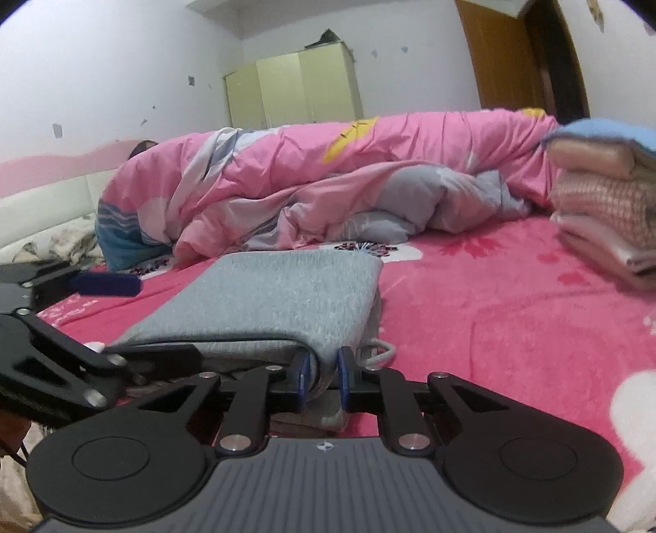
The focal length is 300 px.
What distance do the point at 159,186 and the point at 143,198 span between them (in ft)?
0.184

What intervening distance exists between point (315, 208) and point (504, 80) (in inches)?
89.92

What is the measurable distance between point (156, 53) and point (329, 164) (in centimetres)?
191.5

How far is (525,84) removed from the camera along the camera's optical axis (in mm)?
1737

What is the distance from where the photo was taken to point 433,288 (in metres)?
0.352

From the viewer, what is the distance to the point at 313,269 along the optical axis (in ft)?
1.024

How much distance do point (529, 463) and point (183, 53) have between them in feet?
8.684

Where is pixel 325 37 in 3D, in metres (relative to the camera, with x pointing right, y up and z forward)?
(0.003, 1.900, 1.831)

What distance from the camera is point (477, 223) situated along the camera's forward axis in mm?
560

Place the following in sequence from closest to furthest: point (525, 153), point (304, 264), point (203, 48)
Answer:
1. point (304, 264)
2. point (525, 153)
3. point (203, 48)

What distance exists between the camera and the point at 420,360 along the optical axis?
0.224 metres

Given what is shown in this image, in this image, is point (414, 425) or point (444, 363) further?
point (444, 363)

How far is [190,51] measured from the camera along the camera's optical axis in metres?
1.716

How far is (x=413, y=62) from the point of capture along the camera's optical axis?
2075 mm

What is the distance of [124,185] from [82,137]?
39.67 inches

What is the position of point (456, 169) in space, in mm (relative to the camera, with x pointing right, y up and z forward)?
(302, 258, 626)

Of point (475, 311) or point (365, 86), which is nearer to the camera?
point (475, 311)

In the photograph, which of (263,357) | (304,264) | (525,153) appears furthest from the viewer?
(525,153)

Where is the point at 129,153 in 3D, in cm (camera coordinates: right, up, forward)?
(-108.9, 71.0, 133.6)

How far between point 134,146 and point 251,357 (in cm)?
179.4

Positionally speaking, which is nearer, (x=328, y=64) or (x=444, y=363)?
(x=444, y=363)

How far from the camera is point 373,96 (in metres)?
2.283

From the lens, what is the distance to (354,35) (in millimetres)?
2098
